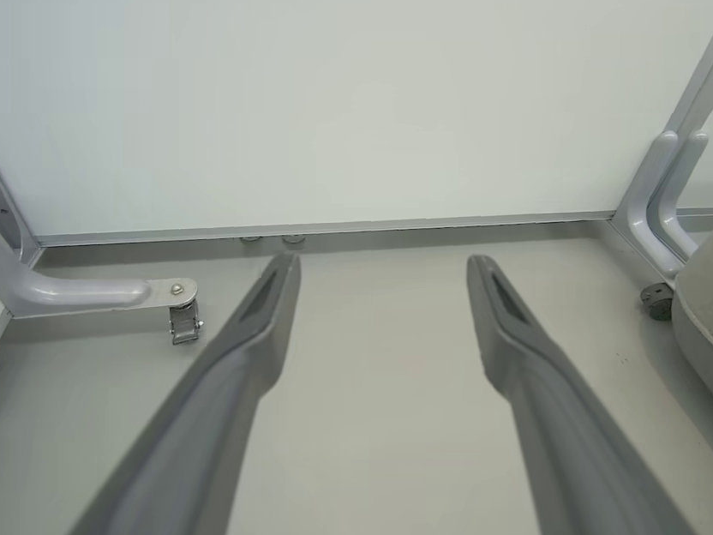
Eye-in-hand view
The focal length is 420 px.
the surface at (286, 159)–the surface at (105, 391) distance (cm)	37
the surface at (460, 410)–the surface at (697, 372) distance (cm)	32
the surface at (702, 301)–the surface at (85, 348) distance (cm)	79
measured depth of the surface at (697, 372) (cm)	53
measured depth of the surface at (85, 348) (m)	0.56
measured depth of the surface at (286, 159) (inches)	22
